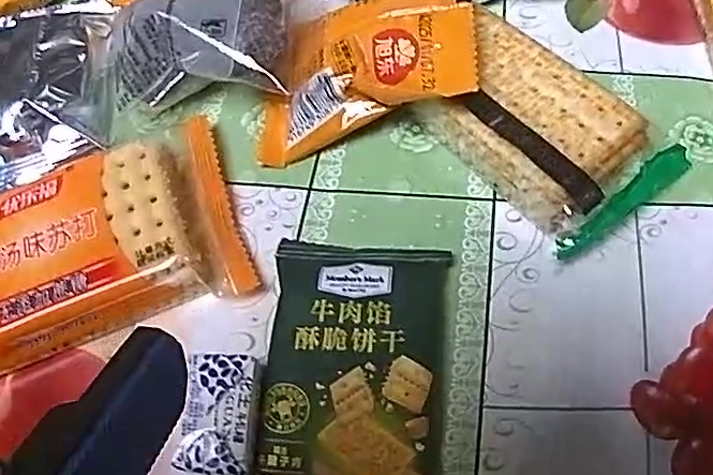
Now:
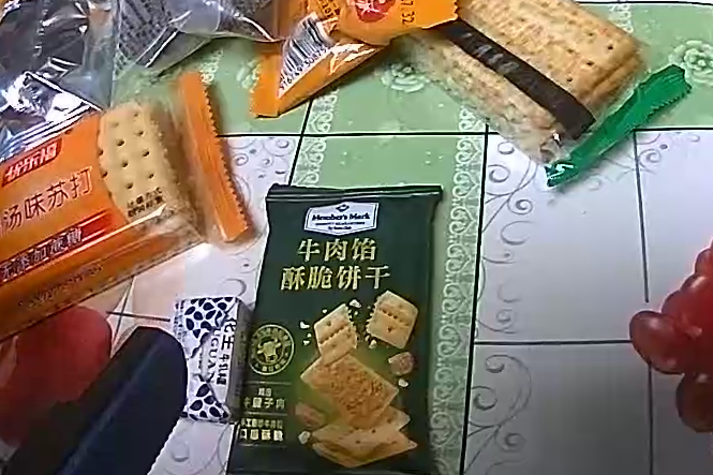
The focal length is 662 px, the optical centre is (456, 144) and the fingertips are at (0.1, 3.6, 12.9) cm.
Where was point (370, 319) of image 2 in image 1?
[386, 383]
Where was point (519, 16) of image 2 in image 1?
[532, 86]
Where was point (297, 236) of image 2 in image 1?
[311, 296]
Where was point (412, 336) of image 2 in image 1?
[427, 401]
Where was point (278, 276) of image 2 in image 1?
[291, 334]
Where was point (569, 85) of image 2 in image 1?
[581, 160]
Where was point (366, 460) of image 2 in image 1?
out of view
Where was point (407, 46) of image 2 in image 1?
[420, 108]
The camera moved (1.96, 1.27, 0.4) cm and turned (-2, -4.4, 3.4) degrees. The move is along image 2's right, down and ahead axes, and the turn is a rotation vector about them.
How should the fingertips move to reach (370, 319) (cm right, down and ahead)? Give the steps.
In image 1: (386, 383)
Lens distortion: small
Without the rotation = (386, 383) rotated by (2, 4.4, -3.4) degrees = (451, 358)
Shift in x = 451 − 370 = 81 px
Pixels from centre = 451 − 456 = -5 px
Depth = (focal length × move right − pixels from centre × move ahead) / shift = (662 × 1.96 − (-5) × 0.4) / 81 = (1297.52 − (-2)) / 81 = 1299.52 / 81 = 16.0 cm
Right of the camera ≈ -2.1 cm
Down from the camera ≈ 4.4 cm
Offset = (right, down, depth) − fingertips = (-2.1, 4.4, 16.0) − (0.1, 3.6, 12.9) = (-2.2, 0.8, 3.1) cm
Between the fingers? no
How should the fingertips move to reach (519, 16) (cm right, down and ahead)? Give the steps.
In image 1: (532, 86)
Lens distortion: small
Without the rotation = (532, 86) rotated by (2, 4.4, -3.4) degrees = (580, 56)
Shift in x = 580 − 519 = 61 px
Pixels from centre = 580 − 456 = 124 px
Depth = (focal length × move right − pixels from centre × move ahead) / shift = (662 × 1.96 − 124 × 0.4) / 61 = (1297.52 − 49.6) / 61 = 1247.92 / 61 = 20.5 cm
Right of the camera = (x − centre x) × depth / focal length = (519 − 456) × 20.5 / 662 = 2.0 cm
Down from the camera = (y − centre y) × depth / focal length = (16 − 144) × 20.5 / 662 = -4.0 cm
Offset = (right, down, depth) − fingertips = (2.0, -4.0, 20.5) − (0.1, 3.6, 12.9) = (1.9, -7.6, 7.6) cm
Between the fingers? no
